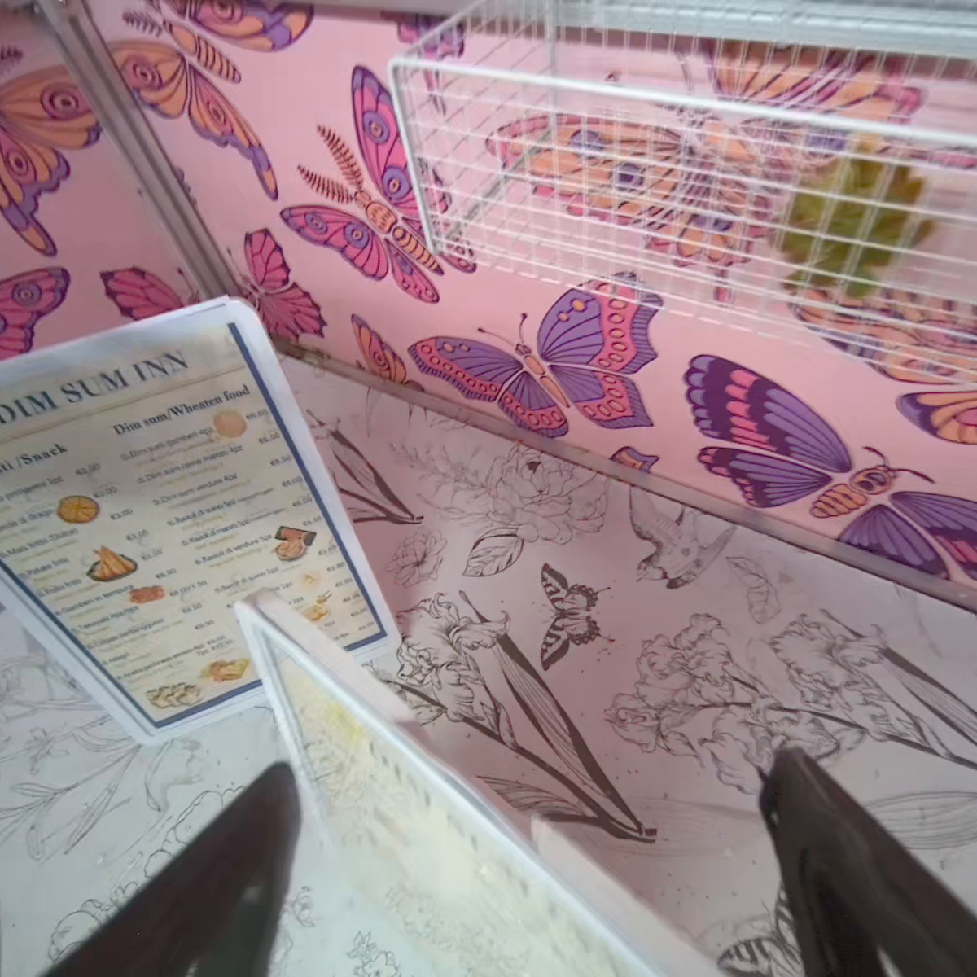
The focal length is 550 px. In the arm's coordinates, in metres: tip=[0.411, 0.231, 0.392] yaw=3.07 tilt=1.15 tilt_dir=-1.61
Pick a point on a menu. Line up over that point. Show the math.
Menu: at (112, 470)
Where the gripper would land: (562, 860)
Error right in the picture ≈ -0.292 m
Error up in the picture ≈ 0.210 m
Picture right, in the arm's axes = (cos(yaw), sin(yaw)) = (cos(3.07), sin(3.07)) = (-0.997, 0.072)
Picture up, in the arm's axes = (-sin(yaw), cos(yaw)) = (-0.072, -0.997)
Move = error right * picture right + error up * picture up = -0.292 * (-0.997, 0.072) + 0.210 * (-0.072, -0.997) = (0.276, -0.230) m
Goal = tip + move = (0.411, 0.231) + (0.276, -0.230) = (0.687, 0.001) m
Distance to move = sqrt(0.276^2 + (-0.230)^2) = 0.359 m
Already lined up (within 0.02 m)? 0.359 >= 0.02, so no
